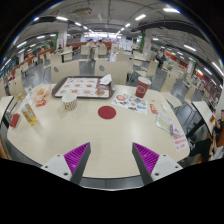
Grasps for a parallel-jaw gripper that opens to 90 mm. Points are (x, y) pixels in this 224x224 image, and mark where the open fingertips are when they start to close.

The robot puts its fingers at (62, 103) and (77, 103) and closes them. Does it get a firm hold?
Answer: Yes

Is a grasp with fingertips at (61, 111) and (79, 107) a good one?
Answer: No

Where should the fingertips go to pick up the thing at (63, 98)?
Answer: [[62, 105], [78, 100]]

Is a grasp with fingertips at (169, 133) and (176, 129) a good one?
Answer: Yes

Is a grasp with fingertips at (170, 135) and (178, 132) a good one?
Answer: Yes

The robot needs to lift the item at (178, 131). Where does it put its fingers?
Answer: [[169, 127], [179, 136]]

